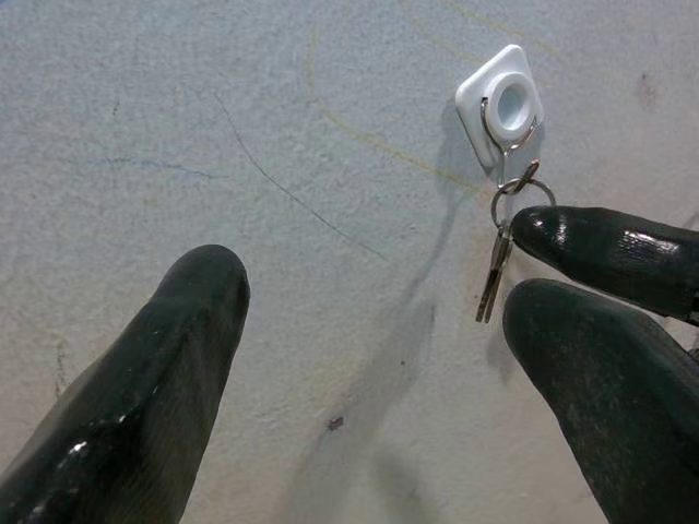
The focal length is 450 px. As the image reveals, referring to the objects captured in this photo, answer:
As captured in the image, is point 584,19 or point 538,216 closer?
point 538,216

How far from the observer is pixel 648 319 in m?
0.075

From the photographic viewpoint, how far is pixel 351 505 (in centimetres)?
22.5

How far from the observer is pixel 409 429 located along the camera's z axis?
0.229 metres

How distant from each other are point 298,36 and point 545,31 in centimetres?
12.1

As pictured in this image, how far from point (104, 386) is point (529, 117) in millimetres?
210

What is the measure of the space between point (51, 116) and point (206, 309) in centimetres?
9.7

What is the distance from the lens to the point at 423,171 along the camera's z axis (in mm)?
198

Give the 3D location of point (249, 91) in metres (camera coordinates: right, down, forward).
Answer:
(-0.036, -0.059, 0.156)

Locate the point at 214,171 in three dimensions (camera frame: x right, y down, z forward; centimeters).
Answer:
(-4.8, -3.1, 15.7)

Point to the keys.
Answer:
[496,269]

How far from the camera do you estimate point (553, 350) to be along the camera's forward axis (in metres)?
0.085

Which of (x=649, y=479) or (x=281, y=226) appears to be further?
(x=281, y=226)

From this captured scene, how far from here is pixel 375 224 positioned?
194 mm

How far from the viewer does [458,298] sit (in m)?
0.225

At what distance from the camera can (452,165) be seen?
0.204 meters

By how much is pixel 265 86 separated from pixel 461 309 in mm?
141

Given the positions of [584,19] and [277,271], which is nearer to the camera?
[277,271]
